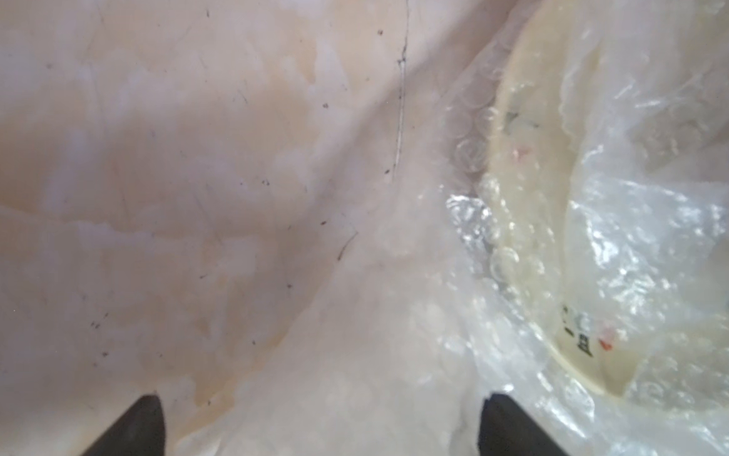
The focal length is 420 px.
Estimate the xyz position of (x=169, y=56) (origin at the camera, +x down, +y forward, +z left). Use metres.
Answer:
(-0.049, 0.120, 0.060)

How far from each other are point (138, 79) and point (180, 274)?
0.189ft

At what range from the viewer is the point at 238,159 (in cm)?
12.8

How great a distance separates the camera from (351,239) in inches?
5.54

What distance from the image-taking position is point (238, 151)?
128mm

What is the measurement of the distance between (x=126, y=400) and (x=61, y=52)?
0.329 ft

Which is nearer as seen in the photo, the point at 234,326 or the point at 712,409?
the point at 234,326

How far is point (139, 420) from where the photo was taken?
0.283 ft

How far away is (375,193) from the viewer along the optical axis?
141 mm

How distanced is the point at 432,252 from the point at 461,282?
13 mm

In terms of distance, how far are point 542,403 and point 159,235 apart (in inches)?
5.50

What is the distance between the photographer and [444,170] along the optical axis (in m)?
0.146

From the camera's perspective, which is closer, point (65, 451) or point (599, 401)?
point (65, 451)

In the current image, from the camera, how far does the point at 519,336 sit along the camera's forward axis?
152 millimetres

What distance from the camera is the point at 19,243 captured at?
0.115 m

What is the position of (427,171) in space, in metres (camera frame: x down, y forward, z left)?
(-0.018, 0.145, -0.020)

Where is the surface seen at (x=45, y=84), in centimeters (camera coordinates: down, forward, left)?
(-4.0, 11.2, 9.4)

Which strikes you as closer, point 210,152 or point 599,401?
point 210,152

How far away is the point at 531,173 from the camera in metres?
0.144

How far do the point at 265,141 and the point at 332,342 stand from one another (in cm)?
6.5

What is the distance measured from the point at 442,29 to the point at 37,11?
0.126 meters
